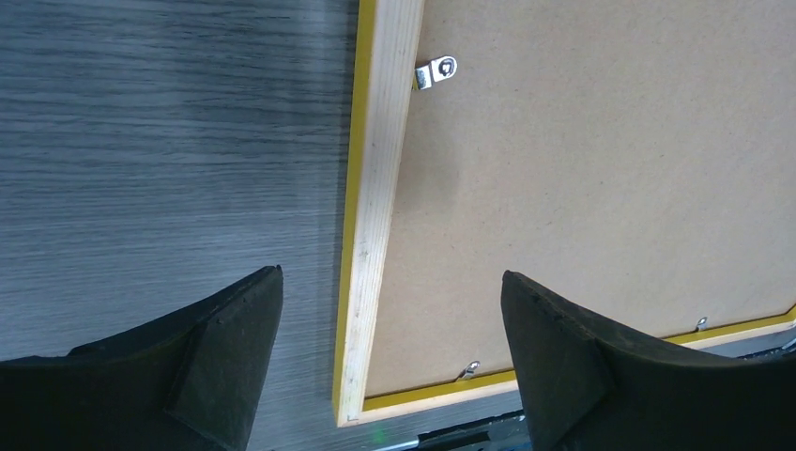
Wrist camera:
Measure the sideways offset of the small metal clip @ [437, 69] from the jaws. 0.017 meters right
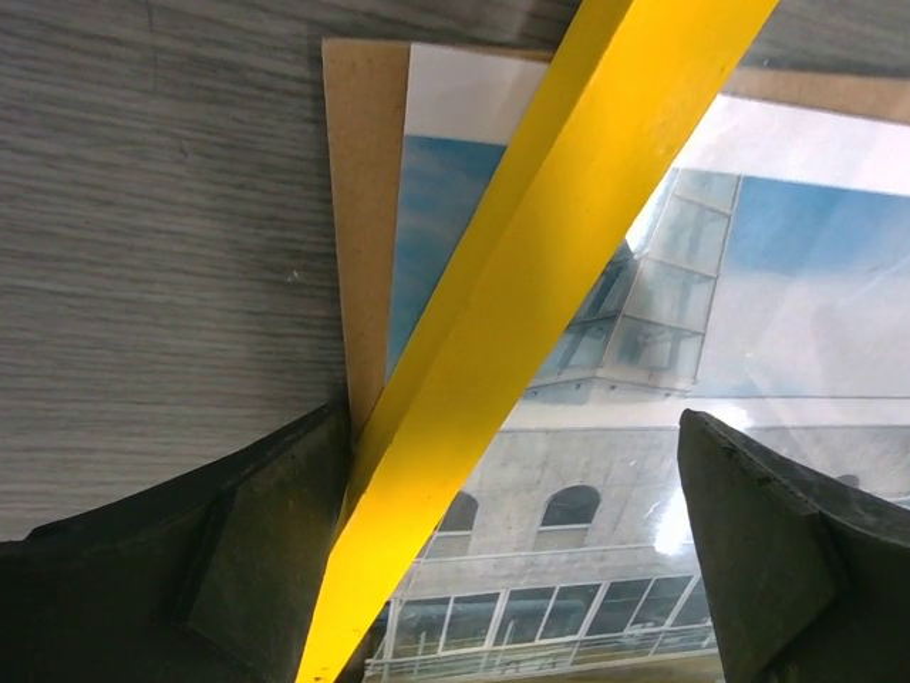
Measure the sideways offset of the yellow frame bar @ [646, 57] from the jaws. 0.021 meters right
